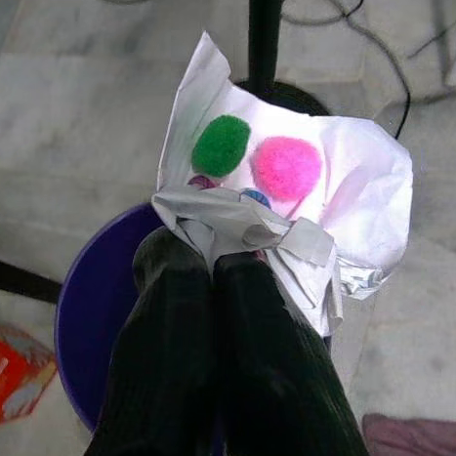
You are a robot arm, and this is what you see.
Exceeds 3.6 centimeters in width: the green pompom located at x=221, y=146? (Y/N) N
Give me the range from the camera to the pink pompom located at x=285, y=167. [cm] Maybe 11.7 centimeters.
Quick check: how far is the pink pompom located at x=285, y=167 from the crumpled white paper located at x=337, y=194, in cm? approx 2.1 centimeters
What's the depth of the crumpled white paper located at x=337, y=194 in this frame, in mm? Roughly 124 millimeters from the viewpoint.
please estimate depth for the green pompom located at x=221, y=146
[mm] The depth is 113 millimeters.
